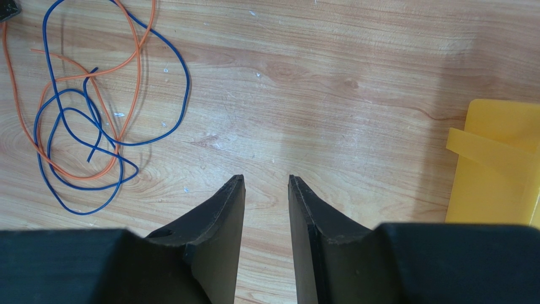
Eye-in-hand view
Determine the left-right offset of the yellow bin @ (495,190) from the fingertips. Measure in inches. Use signs: + is right.
4.6
Quick one: depth of the yellow bin (inches)?
5.4
